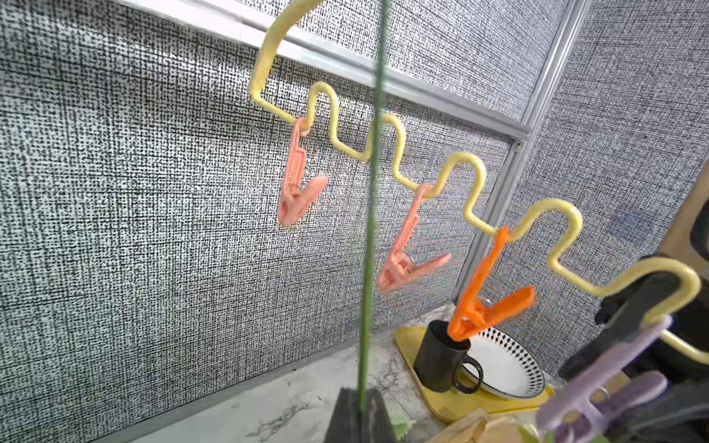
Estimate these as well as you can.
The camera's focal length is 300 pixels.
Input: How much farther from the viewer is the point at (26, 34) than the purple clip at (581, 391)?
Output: Around 10.0 cm, I think.
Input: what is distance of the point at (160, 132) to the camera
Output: Maybe 31.6 cm.
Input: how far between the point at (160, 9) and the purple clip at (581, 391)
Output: 37.7 cm
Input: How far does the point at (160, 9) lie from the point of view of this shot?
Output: That's 25.6 cm.
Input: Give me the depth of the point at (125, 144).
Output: Around 30.3 cm.
